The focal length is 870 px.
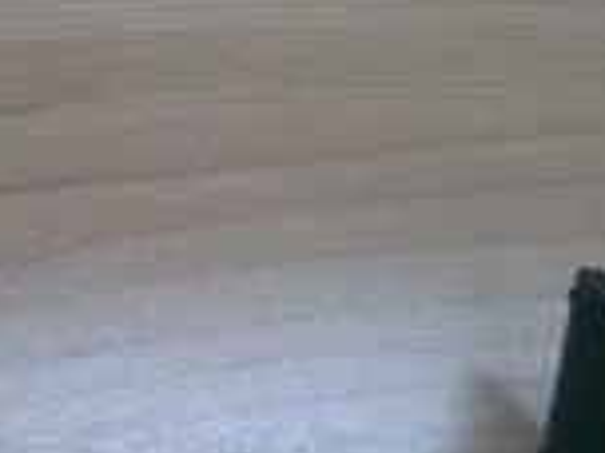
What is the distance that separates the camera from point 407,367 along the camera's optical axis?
102 millimetres

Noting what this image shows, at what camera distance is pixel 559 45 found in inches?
5.20

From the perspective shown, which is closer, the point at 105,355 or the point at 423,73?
the point at 105,355

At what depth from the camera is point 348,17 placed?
0.420 feet

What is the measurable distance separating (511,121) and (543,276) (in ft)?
0.076

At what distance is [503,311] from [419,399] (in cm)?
1.6

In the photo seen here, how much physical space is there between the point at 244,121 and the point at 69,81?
0.024m

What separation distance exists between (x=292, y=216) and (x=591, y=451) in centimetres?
4.2

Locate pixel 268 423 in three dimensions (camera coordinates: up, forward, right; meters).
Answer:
(-0.021, 0.095, -0.004)

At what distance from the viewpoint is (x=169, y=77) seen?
0.117 meters

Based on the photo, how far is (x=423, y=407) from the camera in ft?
0.327

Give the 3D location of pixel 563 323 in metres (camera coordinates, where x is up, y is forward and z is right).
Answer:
(-0.011, 0.109, 0.029)

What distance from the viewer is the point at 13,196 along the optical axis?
0.103m

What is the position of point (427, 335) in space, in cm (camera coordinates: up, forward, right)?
(-1.3, 10.4, 1.4)

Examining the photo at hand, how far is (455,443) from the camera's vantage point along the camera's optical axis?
0.098 m

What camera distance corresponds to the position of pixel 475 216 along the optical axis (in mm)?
114

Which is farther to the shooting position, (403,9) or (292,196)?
(403,9)

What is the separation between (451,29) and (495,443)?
6.0cm

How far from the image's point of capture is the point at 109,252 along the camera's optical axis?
0.332ft

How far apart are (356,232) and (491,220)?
0.017 meters

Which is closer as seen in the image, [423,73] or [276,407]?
[276,407]
